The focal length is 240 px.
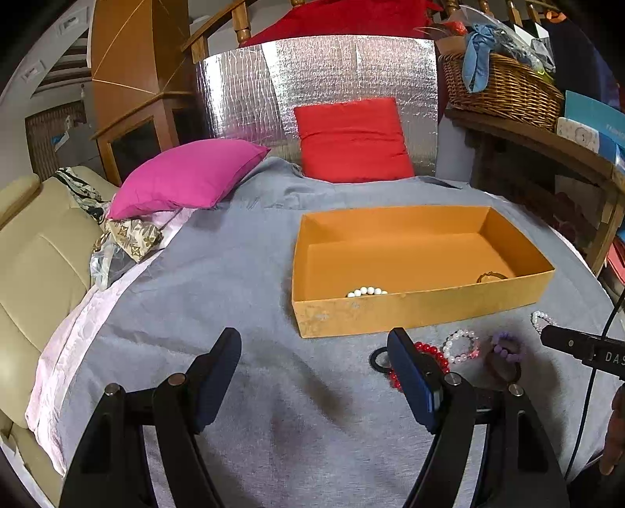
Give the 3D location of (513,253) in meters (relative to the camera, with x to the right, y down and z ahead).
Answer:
(0.339, -0.025, 0.300)

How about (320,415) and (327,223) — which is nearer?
(320,415)

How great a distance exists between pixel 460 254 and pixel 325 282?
234 millimetres

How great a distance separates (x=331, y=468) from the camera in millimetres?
152

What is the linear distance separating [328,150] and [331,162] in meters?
0.06

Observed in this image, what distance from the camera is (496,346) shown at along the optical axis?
0.19 meters

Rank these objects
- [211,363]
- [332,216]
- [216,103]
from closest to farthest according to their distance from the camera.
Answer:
[211,363]
[332,216]
[216,103]

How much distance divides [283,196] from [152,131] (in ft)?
2.10

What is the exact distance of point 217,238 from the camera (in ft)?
1.62

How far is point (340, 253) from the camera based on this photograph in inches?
15.37

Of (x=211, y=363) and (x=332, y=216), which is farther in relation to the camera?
(x=332, y=216)

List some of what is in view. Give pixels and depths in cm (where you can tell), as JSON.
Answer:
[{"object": "pink cushion", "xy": [188, 178], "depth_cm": 43.3}, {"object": "silver foil panel", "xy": [320, 82], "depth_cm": 73.7}, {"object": "thin gold bangle", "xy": [491, 276]}, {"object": "orange box", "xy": [422, 309], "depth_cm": 23.5}, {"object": "wicker basket", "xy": [504, 90]}, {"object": "beige sofa", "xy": [35, 274]}]

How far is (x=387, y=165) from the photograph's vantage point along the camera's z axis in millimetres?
742

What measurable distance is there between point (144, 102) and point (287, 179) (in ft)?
2.18

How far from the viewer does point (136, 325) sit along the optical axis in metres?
0.30

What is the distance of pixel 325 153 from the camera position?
0.77 meters

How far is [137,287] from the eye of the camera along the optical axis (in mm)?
378

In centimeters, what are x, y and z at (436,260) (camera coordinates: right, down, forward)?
(19.4, -1.2, 34.2)
